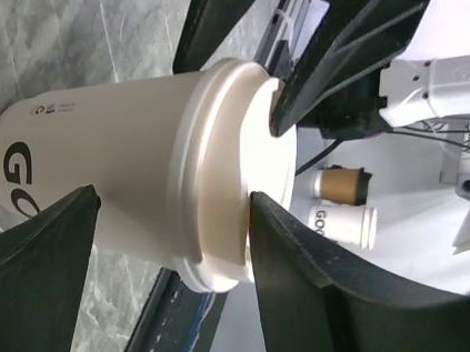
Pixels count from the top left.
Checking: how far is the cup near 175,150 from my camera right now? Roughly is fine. 14 cm
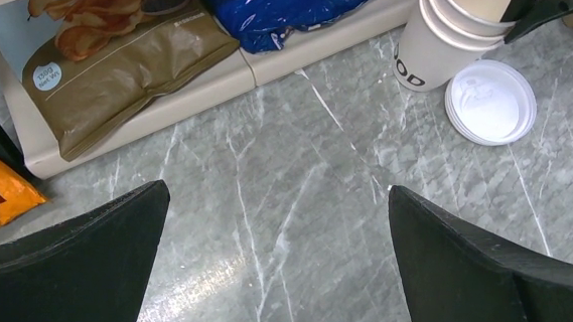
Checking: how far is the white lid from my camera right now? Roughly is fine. 42 cm
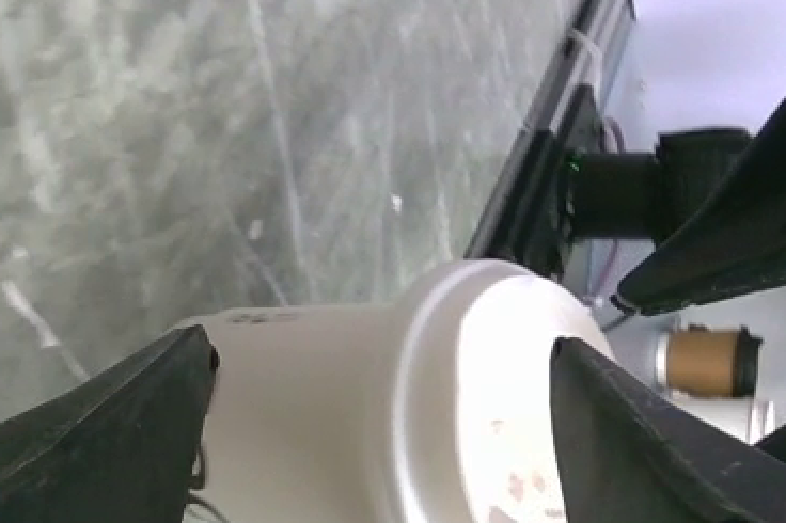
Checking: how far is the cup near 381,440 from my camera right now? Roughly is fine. 18 cm
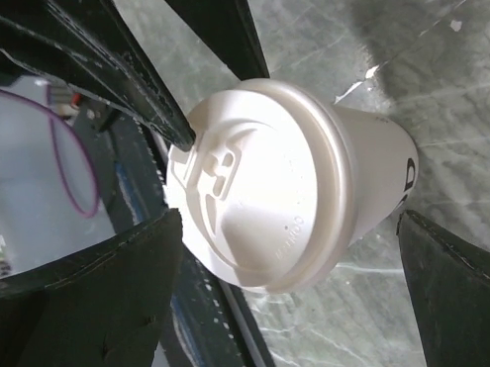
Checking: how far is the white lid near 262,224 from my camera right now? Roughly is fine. 15 cm
